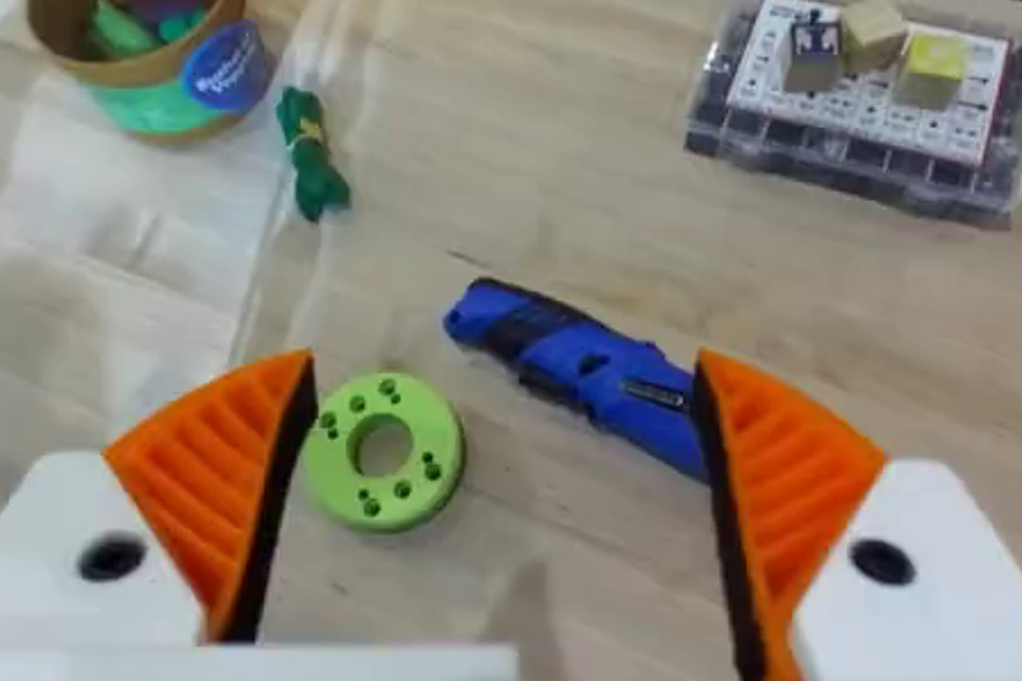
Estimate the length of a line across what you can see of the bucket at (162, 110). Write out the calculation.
True size ~ 13.5 cm
Edge pixels: (33, 34), (253, 34)
Size in the image = 253 - 33 = 220 px
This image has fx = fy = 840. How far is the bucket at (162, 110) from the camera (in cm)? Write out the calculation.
Depth = focal length * true size / size in the image = 840 * 13.5 / 220 = 51.5 cm
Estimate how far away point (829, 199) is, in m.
0.499
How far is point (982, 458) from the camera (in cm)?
42.9
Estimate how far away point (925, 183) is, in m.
0.463
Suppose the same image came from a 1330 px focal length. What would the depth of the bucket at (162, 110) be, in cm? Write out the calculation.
Depth = focal length * true size / size in the image = 1330 * 13.5 / 220 = 81.6 cm
